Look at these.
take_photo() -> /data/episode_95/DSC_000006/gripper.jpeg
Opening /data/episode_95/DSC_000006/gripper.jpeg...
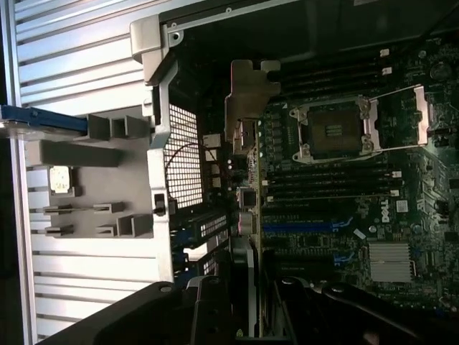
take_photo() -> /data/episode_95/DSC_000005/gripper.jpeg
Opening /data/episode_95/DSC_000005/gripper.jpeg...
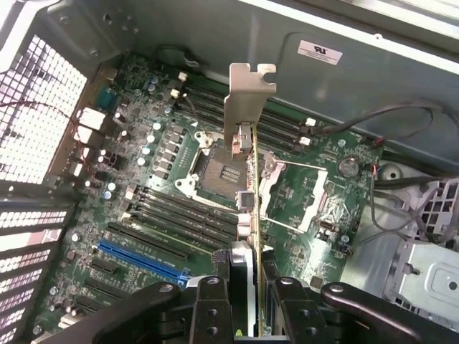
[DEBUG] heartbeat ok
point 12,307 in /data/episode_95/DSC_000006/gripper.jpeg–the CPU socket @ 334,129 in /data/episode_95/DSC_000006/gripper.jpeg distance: 67.1 centimetres.
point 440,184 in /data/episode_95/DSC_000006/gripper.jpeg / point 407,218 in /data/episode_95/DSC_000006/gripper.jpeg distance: 5.0 centimetres.
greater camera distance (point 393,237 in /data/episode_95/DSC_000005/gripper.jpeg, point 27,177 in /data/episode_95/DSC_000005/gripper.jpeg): Point 393,237 in /data/episode_95/DSC_000005/gripper.jpeg.
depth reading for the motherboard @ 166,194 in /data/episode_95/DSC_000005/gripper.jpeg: 29.9 centimetres.
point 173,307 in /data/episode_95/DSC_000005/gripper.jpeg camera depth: 9.6 centimetres.
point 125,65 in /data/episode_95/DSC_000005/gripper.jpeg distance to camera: 31.8 centimetres.
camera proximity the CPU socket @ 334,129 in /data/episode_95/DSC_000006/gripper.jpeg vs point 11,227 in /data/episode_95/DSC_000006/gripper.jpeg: The CPU socket @ 334,129 in /data/episode_95/DSC_000006/gripper.jpeg.
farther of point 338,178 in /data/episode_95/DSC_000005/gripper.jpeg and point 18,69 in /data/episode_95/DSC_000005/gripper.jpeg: Point 338,178 in /data/episode_95/DSC_000005/gripper.jpeg.
